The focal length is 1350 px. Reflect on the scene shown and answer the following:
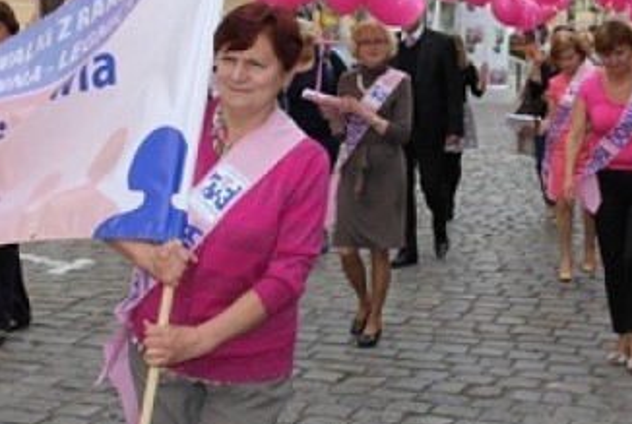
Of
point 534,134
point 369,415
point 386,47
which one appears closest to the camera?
point 369,415

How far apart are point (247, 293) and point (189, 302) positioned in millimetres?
177

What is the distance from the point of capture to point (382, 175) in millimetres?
7746

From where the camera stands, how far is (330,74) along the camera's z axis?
10.5 m

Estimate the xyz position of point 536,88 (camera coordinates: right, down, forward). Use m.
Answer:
(2.06, -1.16, 12.59)

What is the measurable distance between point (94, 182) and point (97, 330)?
190 inches

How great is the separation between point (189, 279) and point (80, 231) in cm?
32

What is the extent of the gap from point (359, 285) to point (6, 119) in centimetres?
420

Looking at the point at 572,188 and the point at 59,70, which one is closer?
the point at 59,70

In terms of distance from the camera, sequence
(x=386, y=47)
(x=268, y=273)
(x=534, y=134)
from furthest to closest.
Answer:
(x=534, y=134) > (x=386, y=47) > (x=268, y=273)

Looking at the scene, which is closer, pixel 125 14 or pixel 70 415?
pixel 125 14

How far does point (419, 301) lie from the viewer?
887 centimetres

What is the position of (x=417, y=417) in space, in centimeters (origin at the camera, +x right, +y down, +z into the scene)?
(47, 95, 623)

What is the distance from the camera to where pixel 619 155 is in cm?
698

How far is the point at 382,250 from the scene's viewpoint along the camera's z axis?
24.9ft

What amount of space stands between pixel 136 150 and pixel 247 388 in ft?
2.30

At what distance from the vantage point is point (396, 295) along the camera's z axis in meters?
9.08

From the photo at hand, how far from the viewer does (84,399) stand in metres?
6.56

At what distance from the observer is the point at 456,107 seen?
1042cm

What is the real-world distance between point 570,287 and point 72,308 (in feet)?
11.0

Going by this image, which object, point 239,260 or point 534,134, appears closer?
point 239,260

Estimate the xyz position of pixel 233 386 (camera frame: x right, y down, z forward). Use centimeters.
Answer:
(-21, 45, 351)

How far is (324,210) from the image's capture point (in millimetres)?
3599
